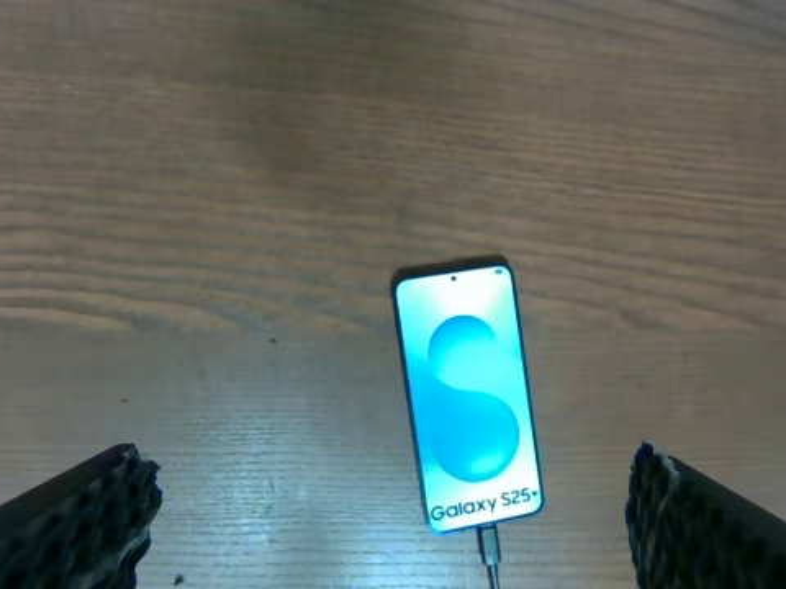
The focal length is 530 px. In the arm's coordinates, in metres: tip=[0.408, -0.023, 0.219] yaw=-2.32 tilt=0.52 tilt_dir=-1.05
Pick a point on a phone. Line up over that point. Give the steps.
Phone: pixel (464, 362)
Going straight down, the gripper lands at: (332, 364)
Offset right in the picture ≈ 0.078 m
Offset up in the picture ≈ 0.001 m
Picture right, in the arm's axes = (cos(yaw), sin(yaw)) = (cos(-2.32), sin(-2.32)) = (-0.681, -0.732)
Picture up, in the arm's axes = (-sin(yaw), cos(yaw)) = (0.732, -0.681)
Move = offset right × picture right + offset up × picture up = 0.078 × (-0.681, -0.732) + 0.001 × (0.732, -0.681) = (-0.052, -0.058) m
Goal = tip + move = (0.408, -0.023) + (-0.052, -0.058) = (0.356, -0.081) m
Distance to move = √((-0.052)² + (-0.058)²) = 0.078 m
Already lined up (within 0.02 m)? 0.078 ≥ 0.02, so no
